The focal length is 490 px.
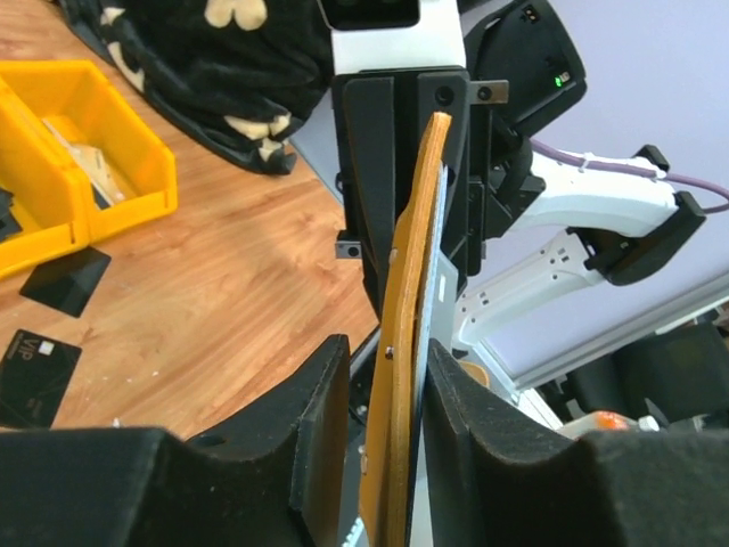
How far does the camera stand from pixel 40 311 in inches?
17.90

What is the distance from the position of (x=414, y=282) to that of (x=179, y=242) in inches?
20.64

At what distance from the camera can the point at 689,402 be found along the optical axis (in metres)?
2.212

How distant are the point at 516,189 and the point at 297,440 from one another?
313 mm

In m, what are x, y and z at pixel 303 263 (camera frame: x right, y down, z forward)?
(-0.090, -0.014, 0.738)

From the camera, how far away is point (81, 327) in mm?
472

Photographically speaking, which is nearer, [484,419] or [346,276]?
[484,419]

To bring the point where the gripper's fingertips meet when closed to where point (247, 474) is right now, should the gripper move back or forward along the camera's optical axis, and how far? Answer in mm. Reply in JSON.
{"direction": "back", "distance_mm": 105}

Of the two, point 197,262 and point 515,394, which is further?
point 515,394

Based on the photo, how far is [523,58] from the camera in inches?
10.42

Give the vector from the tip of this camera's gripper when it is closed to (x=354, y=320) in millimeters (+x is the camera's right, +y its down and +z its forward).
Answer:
(-20, 52, 600)

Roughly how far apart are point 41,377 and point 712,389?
2659 millimetres

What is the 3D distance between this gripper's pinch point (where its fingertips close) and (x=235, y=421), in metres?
0.073

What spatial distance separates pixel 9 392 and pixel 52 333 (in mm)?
64

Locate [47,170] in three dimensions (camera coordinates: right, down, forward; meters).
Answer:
(-0.290, -0.094, 0.458)

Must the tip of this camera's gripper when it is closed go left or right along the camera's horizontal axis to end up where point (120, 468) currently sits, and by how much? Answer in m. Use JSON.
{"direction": "left", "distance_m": 0.021}

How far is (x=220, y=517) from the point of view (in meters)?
0.039

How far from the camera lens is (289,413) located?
83mm

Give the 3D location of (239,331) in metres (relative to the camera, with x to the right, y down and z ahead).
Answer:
(-0.149, 0.069, 0.594)

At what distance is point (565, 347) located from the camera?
0.908 metres

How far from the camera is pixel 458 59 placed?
20.1 centimetres

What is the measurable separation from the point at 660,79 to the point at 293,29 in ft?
1.715

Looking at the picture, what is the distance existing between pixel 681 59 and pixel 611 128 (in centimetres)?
12.3

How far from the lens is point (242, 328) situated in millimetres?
597

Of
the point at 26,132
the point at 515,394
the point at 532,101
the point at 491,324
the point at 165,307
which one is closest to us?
the point at 532,101

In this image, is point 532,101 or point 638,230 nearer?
point 532,101

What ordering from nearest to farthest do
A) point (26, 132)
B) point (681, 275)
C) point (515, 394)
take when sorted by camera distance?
point (26, 132), point (681, 275), point (515, 394)
